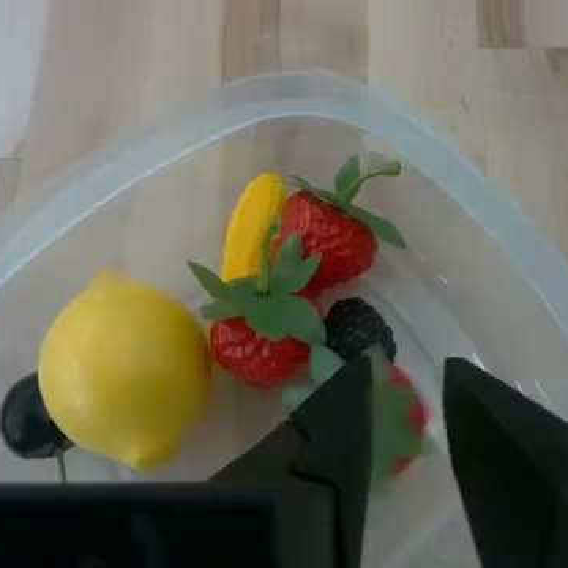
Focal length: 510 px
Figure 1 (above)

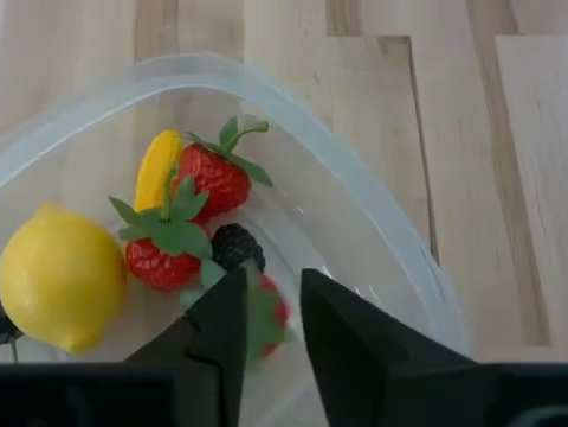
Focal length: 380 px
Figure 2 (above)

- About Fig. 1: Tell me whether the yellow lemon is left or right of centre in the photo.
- left
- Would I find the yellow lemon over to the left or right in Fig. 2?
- left
